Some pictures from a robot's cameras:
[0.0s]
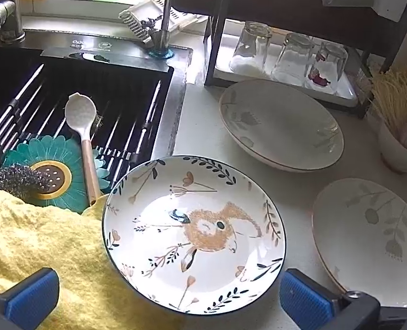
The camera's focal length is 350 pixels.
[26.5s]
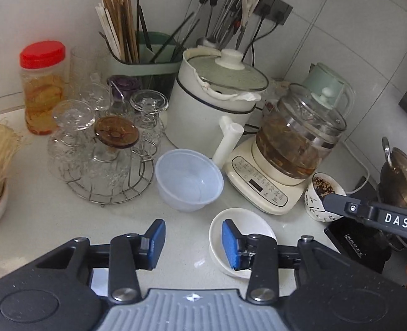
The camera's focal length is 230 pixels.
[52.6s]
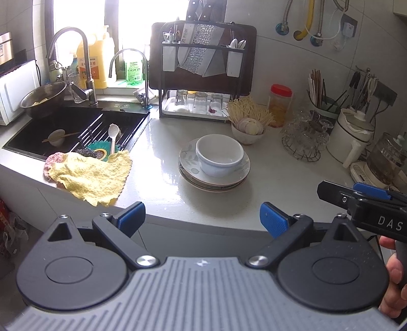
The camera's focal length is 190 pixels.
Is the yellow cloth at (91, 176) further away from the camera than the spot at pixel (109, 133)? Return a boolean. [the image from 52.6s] false
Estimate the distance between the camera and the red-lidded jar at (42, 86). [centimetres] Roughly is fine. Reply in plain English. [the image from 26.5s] The camera is 34 centimetres from the red-lidded jar at (42, 86).
